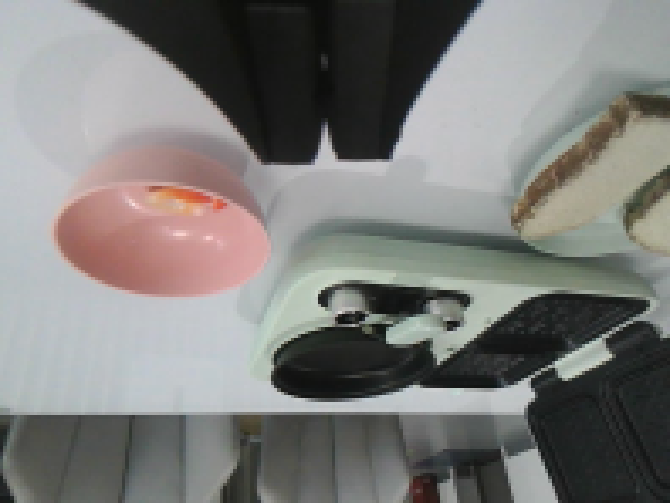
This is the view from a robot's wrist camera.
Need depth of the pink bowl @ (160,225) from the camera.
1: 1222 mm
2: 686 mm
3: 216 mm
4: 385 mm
4: 385 mm
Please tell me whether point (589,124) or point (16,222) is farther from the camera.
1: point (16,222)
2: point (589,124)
1: point (16,222)
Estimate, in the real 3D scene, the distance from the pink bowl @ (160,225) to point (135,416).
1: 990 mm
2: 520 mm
1: 990 mm
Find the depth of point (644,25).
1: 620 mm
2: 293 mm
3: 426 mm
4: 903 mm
2: 293 mm
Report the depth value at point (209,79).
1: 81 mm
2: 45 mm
1: 81 mm
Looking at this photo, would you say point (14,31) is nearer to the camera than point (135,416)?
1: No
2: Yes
2: Yes
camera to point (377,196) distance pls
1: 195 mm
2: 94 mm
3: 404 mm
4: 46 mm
3: 404 mm
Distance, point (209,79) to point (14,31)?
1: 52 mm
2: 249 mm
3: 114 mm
2: 249 mm
